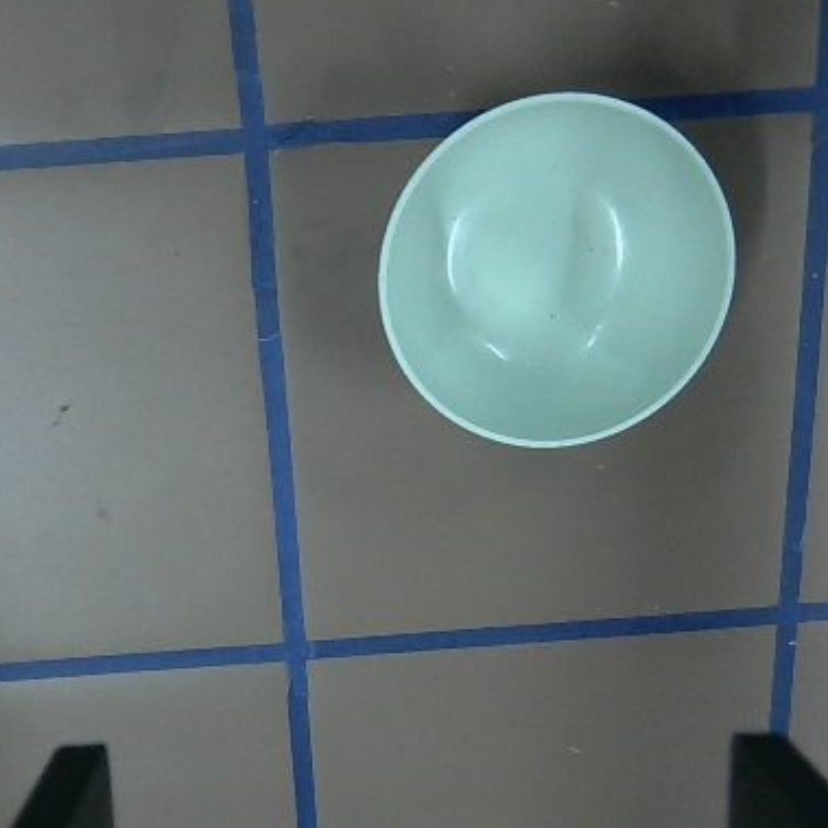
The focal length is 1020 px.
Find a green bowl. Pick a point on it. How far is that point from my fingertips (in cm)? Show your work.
Where the fingertips would meet: at (413, 761), depth ≈ 16.0 cm
Green bowl: at (556, 274), depth ≈ 43.7 cm
Ahead = object depth - fingertip depth = 43.7 - 16.0 = 27.7 cm
Right of the fingertips ≈ 8.2 cm
Down from the fingertips ≈ -11.0 cm
Total distance = sqrt(ahead^2 + right^2 + down^2) = sqrt(27.7^2 + 8.2^2 + (-11.0)^2) = 30.9 cm
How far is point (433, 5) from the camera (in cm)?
40.8
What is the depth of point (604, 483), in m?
0.471
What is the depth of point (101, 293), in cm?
43.7
